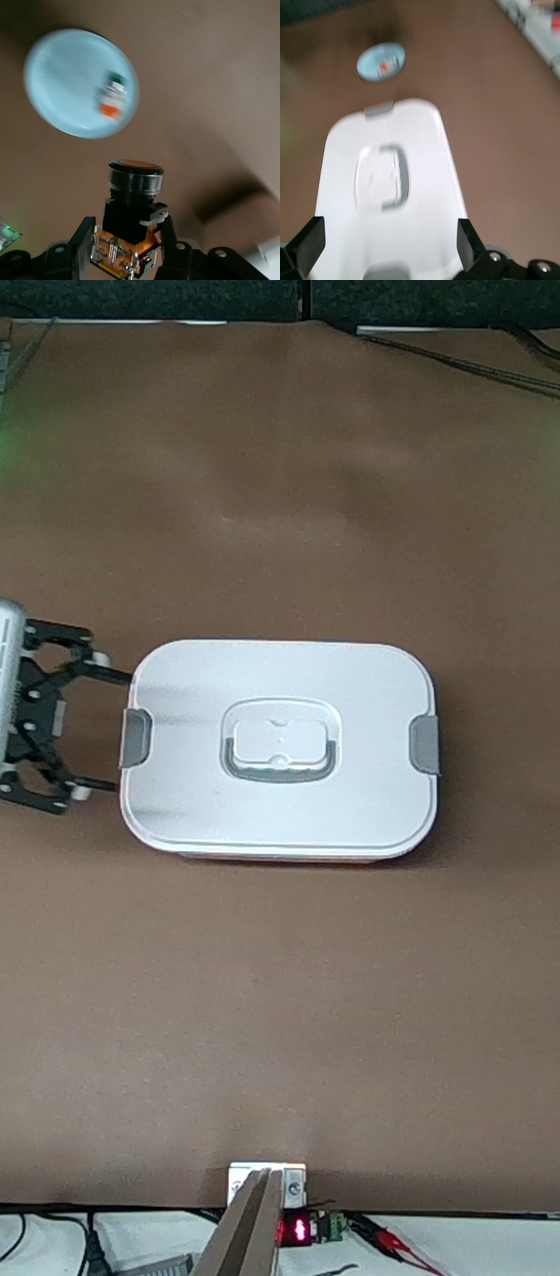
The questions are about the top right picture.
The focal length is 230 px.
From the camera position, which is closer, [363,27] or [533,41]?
[533,41]

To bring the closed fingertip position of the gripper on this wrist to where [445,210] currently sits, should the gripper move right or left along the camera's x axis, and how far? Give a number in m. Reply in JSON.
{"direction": "right", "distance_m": 0.056}

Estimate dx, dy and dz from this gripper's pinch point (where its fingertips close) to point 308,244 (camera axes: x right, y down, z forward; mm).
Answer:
(-43, -2, -41)

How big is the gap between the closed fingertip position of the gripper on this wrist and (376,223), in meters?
0.189

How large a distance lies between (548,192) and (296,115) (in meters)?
0.771

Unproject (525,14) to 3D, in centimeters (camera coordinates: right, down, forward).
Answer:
(38.4, -45.8, 84.1)

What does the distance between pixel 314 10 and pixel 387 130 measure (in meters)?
1.215

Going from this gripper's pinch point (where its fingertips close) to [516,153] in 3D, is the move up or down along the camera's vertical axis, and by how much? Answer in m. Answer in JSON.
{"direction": "up", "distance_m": 0.031}

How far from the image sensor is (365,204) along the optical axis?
35.4 centimetres

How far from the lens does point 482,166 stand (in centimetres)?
52.1

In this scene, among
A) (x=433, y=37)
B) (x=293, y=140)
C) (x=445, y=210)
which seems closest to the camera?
(x=445, y=210)

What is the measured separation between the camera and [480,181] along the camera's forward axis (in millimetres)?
502

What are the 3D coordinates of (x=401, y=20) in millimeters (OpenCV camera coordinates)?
(-85, -537, 1005)

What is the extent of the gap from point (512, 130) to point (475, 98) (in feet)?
0.471

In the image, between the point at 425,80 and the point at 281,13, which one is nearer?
the point at 425,80

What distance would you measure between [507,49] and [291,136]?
0.750m

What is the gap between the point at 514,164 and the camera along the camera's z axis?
51.1cm

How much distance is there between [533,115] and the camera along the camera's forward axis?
577mm

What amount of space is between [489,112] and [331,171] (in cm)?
42.0

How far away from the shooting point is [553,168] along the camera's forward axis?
0.489 m

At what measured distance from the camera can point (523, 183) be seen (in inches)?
19.02

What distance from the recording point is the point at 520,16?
33.05 inches

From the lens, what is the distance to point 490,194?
48.1 cm

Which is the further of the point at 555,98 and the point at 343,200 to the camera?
the point at 555,98

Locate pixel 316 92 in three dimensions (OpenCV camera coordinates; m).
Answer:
(-0.383, -0.176, 0.814)

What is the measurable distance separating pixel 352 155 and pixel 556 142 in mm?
448

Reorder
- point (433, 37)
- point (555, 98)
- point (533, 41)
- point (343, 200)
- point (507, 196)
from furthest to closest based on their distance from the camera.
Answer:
point (433, 37) → point (533, 41) → point (555, 98) → point (507, 196) → point (343, 200)
